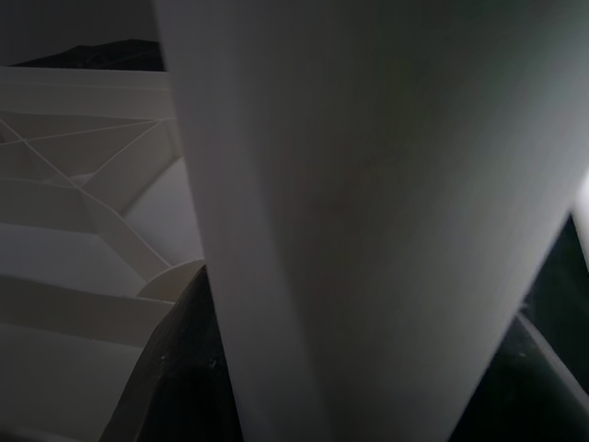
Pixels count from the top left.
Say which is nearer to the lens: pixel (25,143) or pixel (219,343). Pixel (219,343).
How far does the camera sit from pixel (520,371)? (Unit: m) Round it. About 0.06 meters.
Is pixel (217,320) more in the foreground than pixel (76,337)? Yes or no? Yes.
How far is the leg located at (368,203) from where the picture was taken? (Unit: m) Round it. About 0.05 meters.
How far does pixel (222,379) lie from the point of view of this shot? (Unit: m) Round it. About 0.06 meters.
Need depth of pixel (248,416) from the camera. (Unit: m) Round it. About 0.06 meters.
